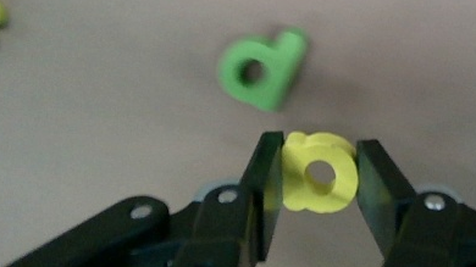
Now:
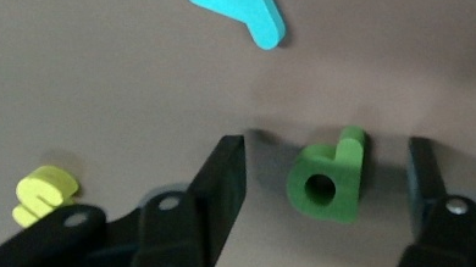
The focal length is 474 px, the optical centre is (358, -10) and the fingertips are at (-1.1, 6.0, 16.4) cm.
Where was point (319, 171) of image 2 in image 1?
[257, 57]
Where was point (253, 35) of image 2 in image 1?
out of view
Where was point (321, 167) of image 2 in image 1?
[260, 54]
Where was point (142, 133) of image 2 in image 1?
out of view
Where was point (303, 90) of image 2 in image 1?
out of view
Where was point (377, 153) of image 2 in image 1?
[314, 56]
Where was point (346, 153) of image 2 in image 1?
[286, 49]
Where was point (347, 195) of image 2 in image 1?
[276, 86]
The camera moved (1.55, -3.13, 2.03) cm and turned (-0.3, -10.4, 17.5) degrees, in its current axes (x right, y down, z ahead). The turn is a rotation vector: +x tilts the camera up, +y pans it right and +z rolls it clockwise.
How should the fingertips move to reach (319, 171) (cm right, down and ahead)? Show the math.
In image 1: (257, 57)
Lens distortion: small
Corrected for the turn = (257, 57) rotated by (0.3, 10.4, -17.5) degrees = (367, 67)
Parallax in y = 67 - 171 = -104 px
Pixels from centre = 67 - (-10) = 77 px
Depth = (focal length · move down - pixels from centre · move ahead) / parallax = (474 · (-3.13) - 77 · 2.03) / (-104) = (-1483.62 - 156.31) / (-104) = -1639.93 / (-104) = 15.8 cm
Right of the camera = (x - centre x) · depth / focal length = (319 - 358) · 15.8 / 474 = -1.3 cm
Down from the camera = (y - centre y) · depth / focal length = (171 - (-10)) · 15.8 / 474 = 6.0 cm
From the fingertips = (right, down, depth) - fingertips = (-1.3, 6.0, 15.8) - (-1.1, 6.0, 16.4) = (-0.2, 0.0, -0.6) cm
Would closing now pinch that exact spot? yes
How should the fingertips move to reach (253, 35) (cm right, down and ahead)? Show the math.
In image 1: out of view, so can't triangulate
Estimated depth ≈ 14.5 cm
Right of the camera = (x - centre x) · depth / focal length = (253 - 358) · 14.5 / 474 = -3.2 cm
Down from the camera = (y - centre y) · depth / focal length = (35 - (-10)) · 14.5 / 474 = 1.4 cm
From the fingertips = (right, down, depth) - fingertips = (-3.2, 1.4, 14.5) - (-1.1, 6.0, 16.4) = (-2.1, -4.6, -1.9) cm
Would closing now pinch that exact spot? no
